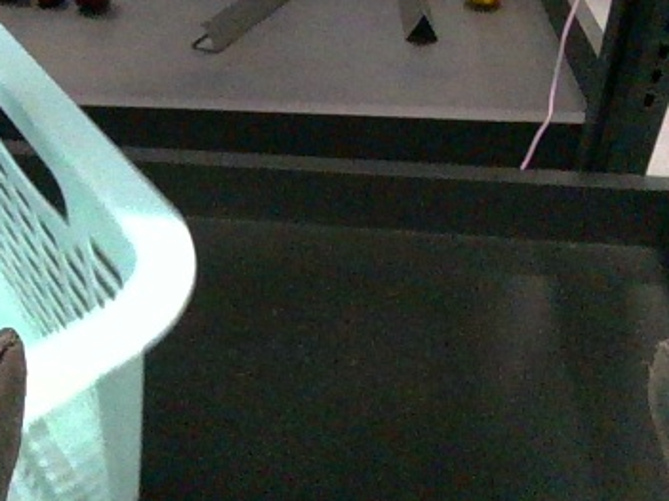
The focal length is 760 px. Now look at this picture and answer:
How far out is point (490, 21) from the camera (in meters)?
1.27

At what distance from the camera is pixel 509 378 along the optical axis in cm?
66.7

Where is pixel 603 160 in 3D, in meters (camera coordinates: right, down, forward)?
(0.284, -0.096, 0.825)

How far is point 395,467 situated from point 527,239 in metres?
0.33

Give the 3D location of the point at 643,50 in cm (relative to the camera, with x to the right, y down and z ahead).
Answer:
(29.3, -19.1, 73.1)

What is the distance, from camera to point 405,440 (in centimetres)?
60.7

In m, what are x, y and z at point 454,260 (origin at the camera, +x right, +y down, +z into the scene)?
(0.121, 0.009, 0.790)

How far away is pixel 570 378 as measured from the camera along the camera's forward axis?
0.67 metres

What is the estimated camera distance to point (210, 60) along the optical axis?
1.13m

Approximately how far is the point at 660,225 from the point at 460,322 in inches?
9.93

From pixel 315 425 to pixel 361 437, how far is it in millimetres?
37

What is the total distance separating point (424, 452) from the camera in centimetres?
59.9

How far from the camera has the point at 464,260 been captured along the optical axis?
2.594ft

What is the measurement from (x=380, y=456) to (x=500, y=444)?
9.4 cm

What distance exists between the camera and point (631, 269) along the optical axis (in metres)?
0.79

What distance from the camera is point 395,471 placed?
22.95 inches

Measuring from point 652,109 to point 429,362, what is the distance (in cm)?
34.7
